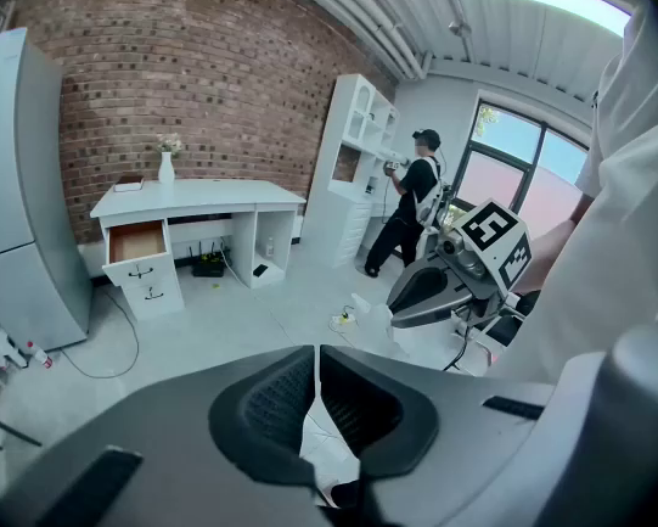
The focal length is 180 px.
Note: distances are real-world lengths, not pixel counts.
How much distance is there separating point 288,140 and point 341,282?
1.689m

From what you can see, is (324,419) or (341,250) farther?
(341,250)

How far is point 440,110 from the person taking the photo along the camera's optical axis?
2080mm

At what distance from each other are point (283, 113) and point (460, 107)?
2604 millimetres

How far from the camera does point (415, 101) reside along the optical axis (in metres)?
2.250

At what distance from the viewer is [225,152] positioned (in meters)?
1.352

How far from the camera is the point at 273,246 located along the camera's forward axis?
1.821 metres

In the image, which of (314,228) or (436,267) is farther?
(314,228)

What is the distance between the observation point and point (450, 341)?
1.682 meters

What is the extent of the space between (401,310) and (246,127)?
190.8cm

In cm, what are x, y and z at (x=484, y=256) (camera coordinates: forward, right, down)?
(18.0, 18.2, -0.7)

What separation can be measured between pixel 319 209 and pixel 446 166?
83.30 inches

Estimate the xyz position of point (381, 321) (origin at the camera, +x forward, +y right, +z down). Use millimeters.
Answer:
(233, 69, 77)

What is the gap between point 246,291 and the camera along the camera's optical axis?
1.569m

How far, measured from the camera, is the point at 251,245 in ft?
4.553

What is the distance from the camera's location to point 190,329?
3.551 ft

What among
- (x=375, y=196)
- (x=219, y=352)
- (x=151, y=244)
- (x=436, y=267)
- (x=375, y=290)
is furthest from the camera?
(x=375, y=196)
